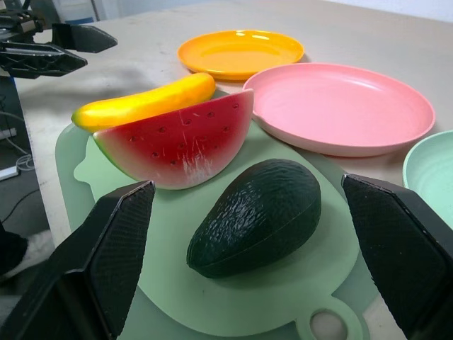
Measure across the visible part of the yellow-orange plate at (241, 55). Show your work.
Real size ≈ 18.7 cm
Opposite edges: (178, 55), (301, 55)
Size in the image = 301 - 178 = 123 px
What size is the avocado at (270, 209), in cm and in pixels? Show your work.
Real size ≈ 8.7 cm
Opposite edges: (204, 276), (309, 171)
Size in the image = √((309 - 204)² + (276 - 171)²) = 148 px
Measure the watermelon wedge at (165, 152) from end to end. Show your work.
Real size ≈ 11.0 cm
Opposite edges: (117, 166), (248, 130)
Size in the image = √((248 - 117)² + (166 - 130)²) = 136 px
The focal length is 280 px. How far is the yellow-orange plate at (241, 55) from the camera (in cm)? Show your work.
Distance = focal length × real size / size in the image = 280 × 18.7 / 123 = 42.6 cm
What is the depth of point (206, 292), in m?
0.149
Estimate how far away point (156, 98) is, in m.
0.283
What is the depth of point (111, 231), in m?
0.066
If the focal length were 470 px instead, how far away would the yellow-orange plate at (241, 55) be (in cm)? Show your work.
Distance = focal length × real size / size in the image = 470 × 18.7 / 123 = 71.5 cm
